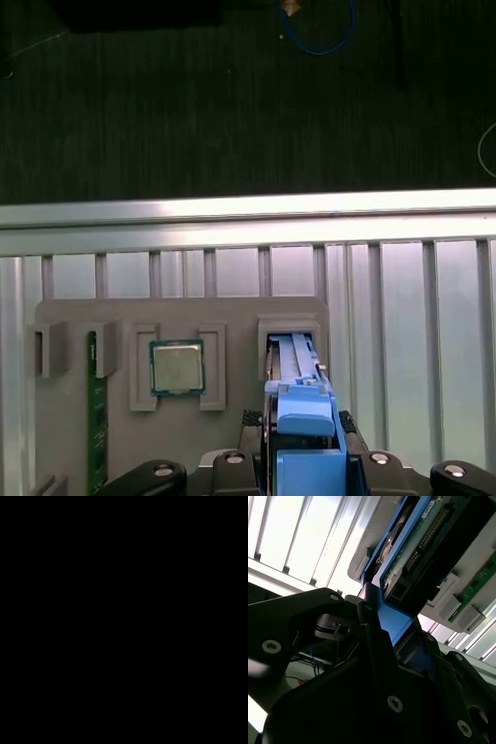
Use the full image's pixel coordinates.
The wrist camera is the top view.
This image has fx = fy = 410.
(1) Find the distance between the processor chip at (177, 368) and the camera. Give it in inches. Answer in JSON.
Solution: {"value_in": 10.8}
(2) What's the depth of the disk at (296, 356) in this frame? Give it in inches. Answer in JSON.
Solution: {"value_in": 8.1}
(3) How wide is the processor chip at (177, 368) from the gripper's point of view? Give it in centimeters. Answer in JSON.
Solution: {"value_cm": 3.6}
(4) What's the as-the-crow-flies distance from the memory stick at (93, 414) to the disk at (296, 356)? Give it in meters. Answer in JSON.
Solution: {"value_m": 0.152}
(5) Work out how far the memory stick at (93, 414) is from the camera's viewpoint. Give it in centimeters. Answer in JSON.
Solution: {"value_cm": 26.6}
